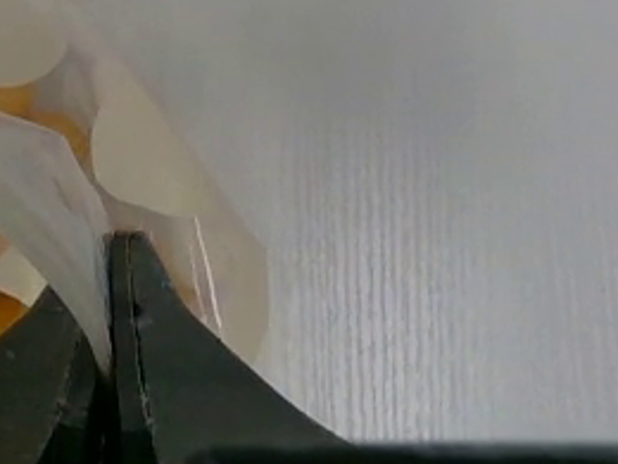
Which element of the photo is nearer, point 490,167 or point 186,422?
point 186,422

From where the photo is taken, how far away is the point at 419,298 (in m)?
0.29

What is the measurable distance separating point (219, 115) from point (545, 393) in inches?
5.01

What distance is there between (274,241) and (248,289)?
0.054 ft

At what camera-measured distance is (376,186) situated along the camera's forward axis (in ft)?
0.95

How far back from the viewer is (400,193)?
11.47 inches

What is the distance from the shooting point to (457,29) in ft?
0.96

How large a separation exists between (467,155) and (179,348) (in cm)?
20.7

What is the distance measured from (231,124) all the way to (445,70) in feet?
0.22

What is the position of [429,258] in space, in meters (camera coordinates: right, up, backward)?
(0.035, -0.007, -0.293)

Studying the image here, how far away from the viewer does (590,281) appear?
0.989 feet

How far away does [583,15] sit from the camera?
29.9 cm

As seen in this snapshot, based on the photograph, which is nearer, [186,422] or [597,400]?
[186,422]

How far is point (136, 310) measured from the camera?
110mm

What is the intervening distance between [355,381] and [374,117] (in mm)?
79

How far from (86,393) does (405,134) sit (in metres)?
0.21

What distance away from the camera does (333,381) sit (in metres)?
0.29

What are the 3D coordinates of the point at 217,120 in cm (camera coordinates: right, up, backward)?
(-2.8, 3.4, -28.2)

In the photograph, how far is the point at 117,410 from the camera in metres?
0.09

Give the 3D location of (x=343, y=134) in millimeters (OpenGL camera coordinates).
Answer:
(10, 30, -288)
